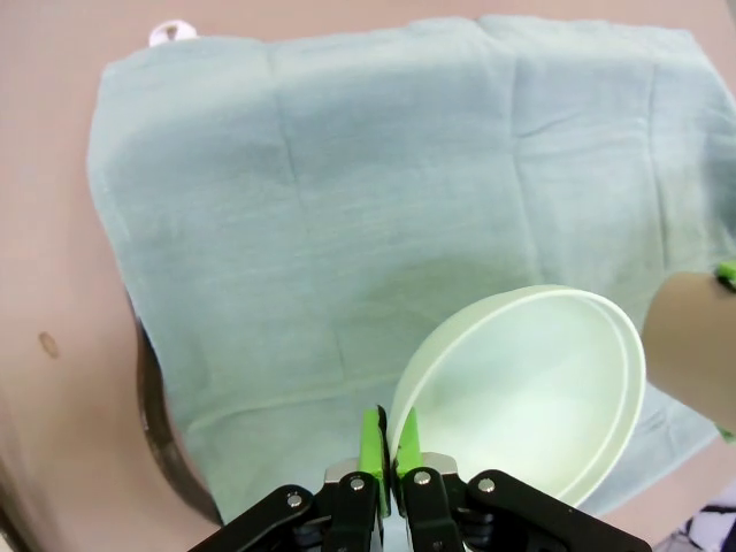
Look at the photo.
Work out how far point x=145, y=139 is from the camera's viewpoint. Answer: It's roughly 15.7 centimeters from the lens.
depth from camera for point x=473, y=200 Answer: Maybe 20.4 centimeters.
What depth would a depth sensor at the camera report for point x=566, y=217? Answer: Roughly 21.7 centimeters from the viewpoint.
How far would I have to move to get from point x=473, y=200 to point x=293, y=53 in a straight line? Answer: I get 11.3 centimeters.
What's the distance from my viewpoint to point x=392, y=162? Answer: Point x=392, y=162 sits about 18.8 centimeters away.
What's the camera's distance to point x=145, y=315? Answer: Point x=145, y=315 sits about 17.0 centimeters away.
